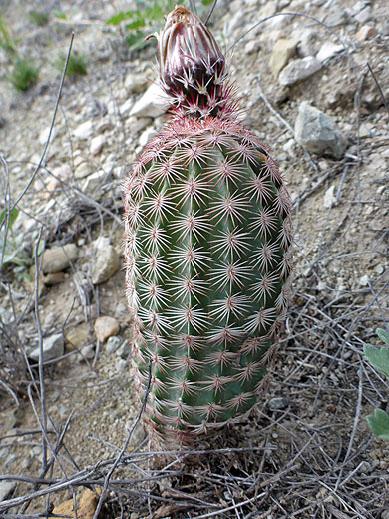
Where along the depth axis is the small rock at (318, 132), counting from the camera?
297 mm.
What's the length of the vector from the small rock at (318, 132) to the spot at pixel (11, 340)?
164 mm.
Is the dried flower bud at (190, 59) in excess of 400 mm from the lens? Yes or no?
No.
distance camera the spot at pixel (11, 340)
272 mm.
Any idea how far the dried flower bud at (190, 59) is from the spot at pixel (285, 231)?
60 mm.
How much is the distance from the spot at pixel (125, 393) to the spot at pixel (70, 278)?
80 mm.
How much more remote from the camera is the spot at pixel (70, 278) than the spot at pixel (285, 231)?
124 mm.
